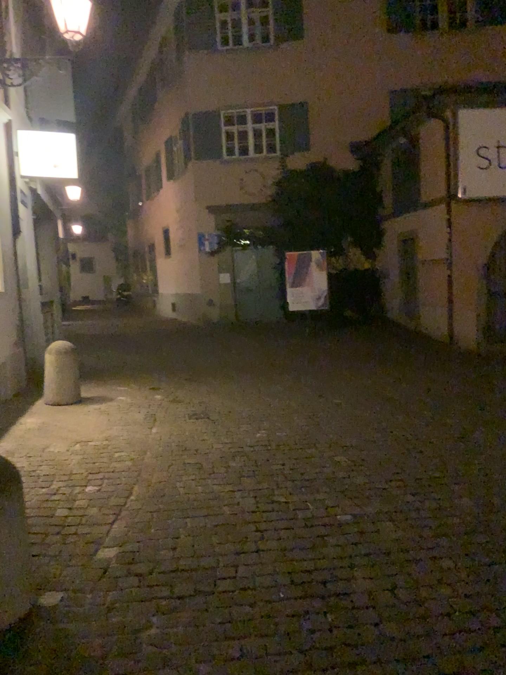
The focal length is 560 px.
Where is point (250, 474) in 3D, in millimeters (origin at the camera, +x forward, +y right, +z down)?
(3996, -11, 1029)

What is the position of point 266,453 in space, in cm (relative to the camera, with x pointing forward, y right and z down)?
(443, 11, 97)

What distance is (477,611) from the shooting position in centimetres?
242

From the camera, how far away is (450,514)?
11.0 feet

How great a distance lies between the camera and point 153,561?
281cm

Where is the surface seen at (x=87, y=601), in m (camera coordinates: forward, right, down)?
(2.48, -0.73, 1.20)

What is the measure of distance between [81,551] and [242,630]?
3.50 feet

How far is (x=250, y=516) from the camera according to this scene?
10.9 feet

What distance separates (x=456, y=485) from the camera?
3795mm

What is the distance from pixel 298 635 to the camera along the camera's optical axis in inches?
88.2

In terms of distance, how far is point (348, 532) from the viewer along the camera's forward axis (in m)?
3.12

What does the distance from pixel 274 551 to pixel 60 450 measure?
7.57ft

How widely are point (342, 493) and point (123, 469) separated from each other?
1.59 meters

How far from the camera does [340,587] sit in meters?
2.57

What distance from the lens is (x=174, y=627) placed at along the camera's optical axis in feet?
7.50
